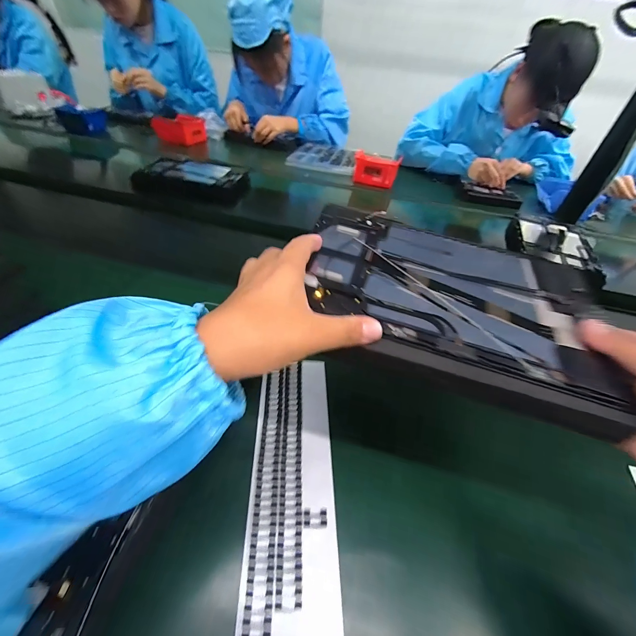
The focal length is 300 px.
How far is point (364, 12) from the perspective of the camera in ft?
4.65

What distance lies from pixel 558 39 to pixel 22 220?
1.95m

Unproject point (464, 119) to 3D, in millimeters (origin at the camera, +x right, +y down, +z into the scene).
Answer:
(470, -637, 956)

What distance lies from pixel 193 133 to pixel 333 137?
1.617 feet

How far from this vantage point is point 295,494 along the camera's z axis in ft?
0.87

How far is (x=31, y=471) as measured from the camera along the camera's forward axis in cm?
10.9

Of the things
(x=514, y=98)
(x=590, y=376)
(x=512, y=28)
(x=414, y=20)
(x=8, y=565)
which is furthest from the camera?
(x=414, y=20)

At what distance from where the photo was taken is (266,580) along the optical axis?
0.22 m

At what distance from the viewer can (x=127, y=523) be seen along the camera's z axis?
203 millimetres

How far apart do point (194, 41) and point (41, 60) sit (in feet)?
2.38

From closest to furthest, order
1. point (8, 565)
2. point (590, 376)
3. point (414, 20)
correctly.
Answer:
1. point (8, 565)
2. point (590, 376)
3. point (414, 20)

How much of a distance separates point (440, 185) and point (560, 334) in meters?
0.91

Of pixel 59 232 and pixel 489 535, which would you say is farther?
pixel 59 232

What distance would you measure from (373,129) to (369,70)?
0.27 m

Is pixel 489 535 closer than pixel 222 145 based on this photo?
Yes

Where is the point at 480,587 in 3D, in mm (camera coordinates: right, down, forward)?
(132, 219, 241)

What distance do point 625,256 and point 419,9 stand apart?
1351mm

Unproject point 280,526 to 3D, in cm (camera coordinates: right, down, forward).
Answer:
(-3.1, 17.2, 24.5)

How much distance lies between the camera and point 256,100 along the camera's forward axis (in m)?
1.15

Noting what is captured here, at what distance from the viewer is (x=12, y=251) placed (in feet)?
4.29

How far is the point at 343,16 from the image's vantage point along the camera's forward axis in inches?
58.00

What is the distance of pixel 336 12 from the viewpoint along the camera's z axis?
148.1 centimetres

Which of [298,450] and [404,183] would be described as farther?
[404,183]
